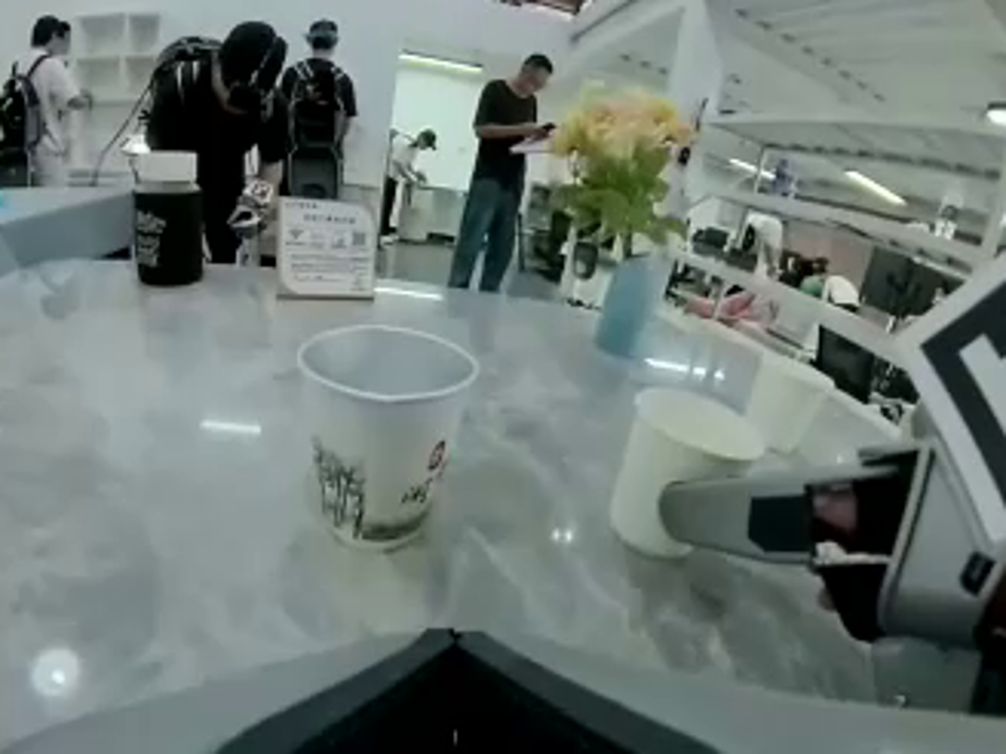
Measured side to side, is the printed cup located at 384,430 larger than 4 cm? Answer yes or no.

yes

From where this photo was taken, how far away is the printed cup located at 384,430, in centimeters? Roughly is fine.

17 cm

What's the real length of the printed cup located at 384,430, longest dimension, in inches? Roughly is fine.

4 in

